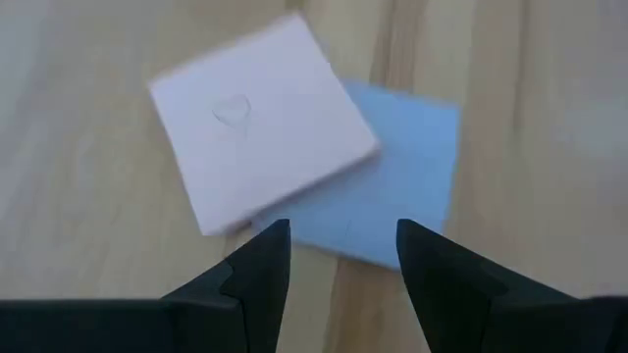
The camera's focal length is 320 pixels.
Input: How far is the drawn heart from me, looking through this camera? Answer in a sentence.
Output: From the viewpoint of this photo, the drawn heart is 5.4 in away.
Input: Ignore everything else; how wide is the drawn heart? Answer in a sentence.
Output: For the drawn heart, the width is 0.6 in.
